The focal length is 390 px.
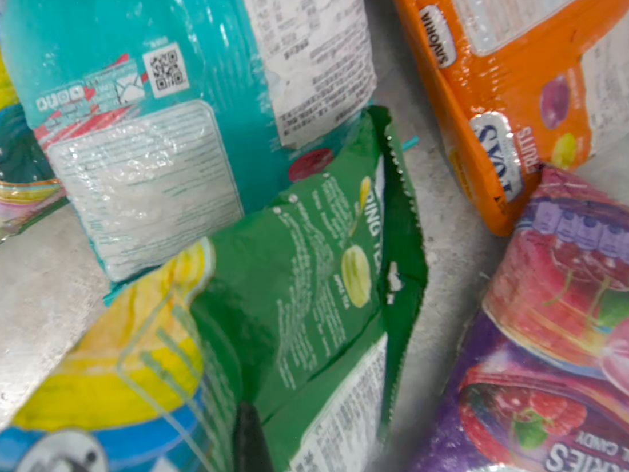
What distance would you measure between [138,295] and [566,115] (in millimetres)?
177

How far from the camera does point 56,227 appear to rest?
0.142 metres

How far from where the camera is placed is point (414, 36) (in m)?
0.156

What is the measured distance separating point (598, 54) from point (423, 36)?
6.6cm

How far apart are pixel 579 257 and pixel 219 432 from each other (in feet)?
0.541

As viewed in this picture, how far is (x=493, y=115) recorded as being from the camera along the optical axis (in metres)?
0.171

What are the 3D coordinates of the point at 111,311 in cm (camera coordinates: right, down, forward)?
(-3.6, 1.3, 6.2)

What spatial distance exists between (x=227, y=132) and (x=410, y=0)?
82 millimetres

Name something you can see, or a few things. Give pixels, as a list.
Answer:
- green packet (284, 322)

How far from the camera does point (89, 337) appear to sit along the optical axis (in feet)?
0.192

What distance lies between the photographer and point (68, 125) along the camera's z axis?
104mm

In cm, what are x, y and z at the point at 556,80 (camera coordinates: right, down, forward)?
(8.5, -5.5, 17.1)

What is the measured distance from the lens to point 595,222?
7.38 inches

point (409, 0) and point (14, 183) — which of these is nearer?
point (14, 183)

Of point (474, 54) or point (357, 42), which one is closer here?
point (357, 42)

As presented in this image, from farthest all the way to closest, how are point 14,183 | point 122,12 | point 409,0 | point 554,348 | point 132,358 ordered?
point 554,348
point 409,0
point 14,183
point 122,12
point 132,358

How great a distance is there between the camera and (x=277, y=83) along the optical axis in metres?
0.117

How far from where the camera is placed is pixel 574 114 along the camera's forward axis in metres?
0.181
